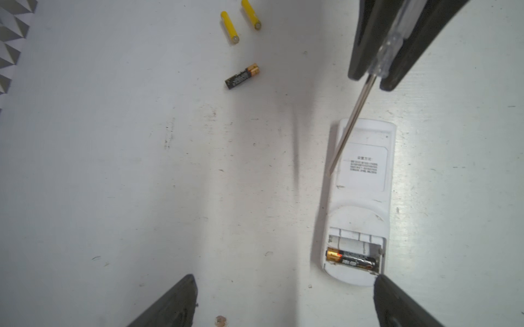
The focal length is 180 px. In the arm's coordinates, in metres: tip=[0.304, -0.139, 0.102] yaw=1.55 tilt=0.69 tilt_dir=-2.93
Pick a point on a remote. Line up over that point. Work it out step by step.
Remote: pixel (359, 198)
Spot straight below the gripper: (298, 254)
Gap right in the image ~ 0.059 m
Gap up in the image ~ 0.049 m
Image right, in the arm's axes = (cos(yaw), sin(yaw)) = (cos(1.55), sin(1.55)) = (0.021, 1.000)
Image up, in the arm's axes = (-sin(yaw), cos(yaw)) = (-1.000, 0.021)
Move = gap right * image right + gap up * image up = 0.059 * (0.021, 1.000) + 0.049 * (-1.000, 0.021) = (-0.048, 0.060) m
New position = tip + move = (0.304, -0.139) + (-0.048, 0.060) = (0.256, -0.079) m
Distance to move = sqrt((-0.048)**2 + 0.060**2) = 0.077 m
Lined up before the move (within 0.02 m)? 0.077 >= 0.02, so no
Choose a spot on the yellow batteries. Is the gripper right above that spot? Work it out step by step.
Yellow batteries: pixel (230, 27)
Spot straight below the gripper: (298, 254)
Gap right in the image ~ -0.079 m
Gap up in the image ~ 0.258 m
Image right, in the arm's axes = (cos(yaw), sin(yaw)) = (cos(1.55), sin(1.55)) = (0.021, 1.000)
Image up, in the arm's axes = (-sin(yaw), cos(yaw)) = (-1.000, 0.021)
Move = gap right * image right + gap up * image up = -0.079 * (0.021, 1.000) + 0.258 * (-1.000, 0.021) = (-0.260, -0.074) m
New position = tip + move = (0.304, -0.139) + (-0.260, -0.074) = (0.044, -0.213) m
Distance to move = sqrt((-0.260)**2 + (-0.074)**2) = 0.270 m
Lined up (within 0.02 m)? 0.270 >= 0.02, so no
